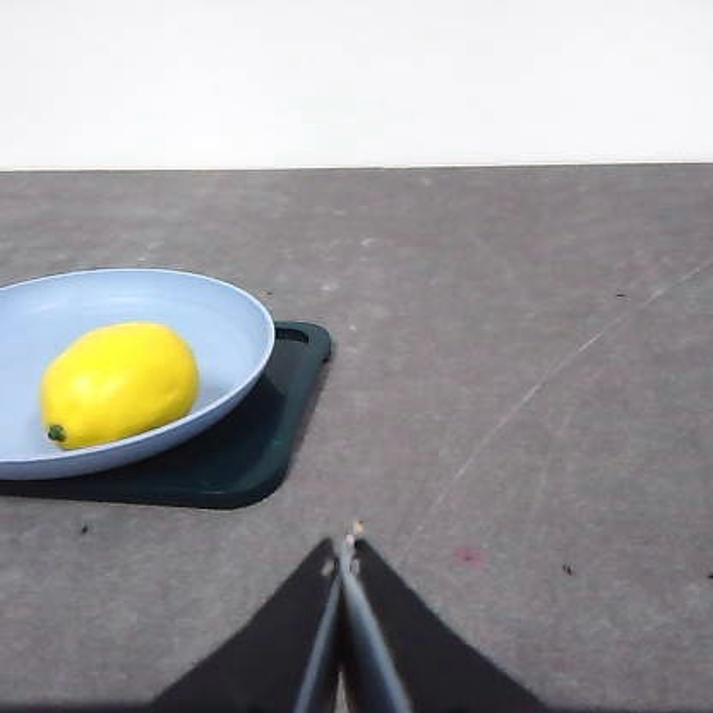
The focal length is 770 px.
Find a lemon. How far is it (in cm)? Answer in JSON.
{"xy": [125, 377], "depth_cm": 32.6}
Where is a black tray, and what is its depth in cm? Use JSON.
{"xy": [232, 463], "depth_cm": 34.8}
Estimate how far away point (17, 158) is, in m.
0.780
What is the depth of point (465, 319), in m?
0.464
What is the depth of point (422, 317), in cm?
46.9
